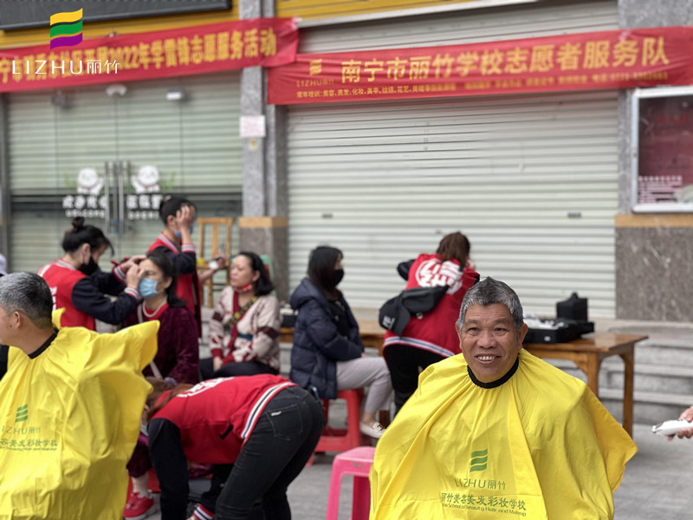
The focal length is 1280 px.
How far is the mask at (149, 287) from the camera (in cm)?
650.0
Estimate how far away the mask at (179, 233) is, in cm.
810.0
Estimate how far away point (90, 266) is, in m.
6.210
